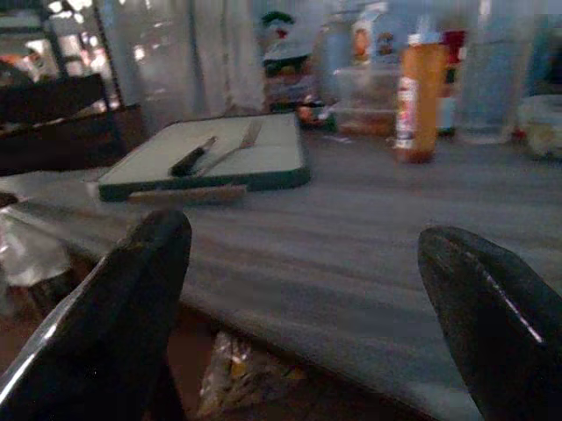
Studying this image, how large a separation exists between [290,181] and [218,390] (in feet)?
2.341

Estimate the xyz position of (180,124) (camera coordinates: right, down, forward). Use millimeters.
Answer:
(-215, -173, 739)

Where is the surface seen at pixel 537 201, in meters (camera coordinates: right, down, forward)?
(0.248, -0.007, 0.348)

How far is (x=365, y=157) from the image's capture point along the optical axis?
0.512 m

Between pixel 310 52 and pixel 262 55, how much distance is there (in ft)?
0.392

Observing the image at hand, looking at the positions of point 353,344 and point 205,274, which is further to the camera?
point 205,274

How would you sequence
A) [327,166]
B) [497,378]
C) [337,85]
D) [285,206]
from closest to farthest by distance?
[497,378], [285,206], [327,166], [337,85]

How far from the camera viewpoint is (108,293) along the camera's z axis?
0.063 m

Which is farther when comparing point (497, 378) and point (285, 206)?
point (285, 206)

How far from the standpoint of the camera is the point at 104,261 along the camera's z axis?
0.230 feet

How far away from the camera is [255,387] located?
887 mm

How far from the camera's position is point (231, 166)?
471 mm

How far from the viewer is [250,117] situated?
0.749 meters

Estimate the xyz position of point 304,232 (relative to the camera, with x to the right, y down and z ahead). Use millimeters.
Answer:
(19, 23, 337)

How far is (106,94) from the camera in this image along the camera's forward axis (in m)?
1.080

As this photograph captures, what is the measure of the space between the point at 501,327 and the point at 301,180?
381 mm

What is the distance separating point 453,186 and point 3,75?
4.047 ft

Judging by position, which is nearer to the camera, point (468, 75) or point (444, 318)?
point (444, 318)

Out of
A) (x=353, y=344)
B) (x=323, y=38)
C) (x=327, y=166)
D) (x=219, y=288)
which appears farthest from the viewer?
(x=323, y=38)

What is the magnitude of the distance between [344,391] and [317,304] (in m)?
0.058

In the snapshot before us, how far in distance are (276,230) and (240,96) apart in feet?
2.265

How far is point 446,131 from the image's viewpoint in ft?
1.870

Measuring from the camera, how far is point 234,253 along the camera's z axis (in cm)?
31.7
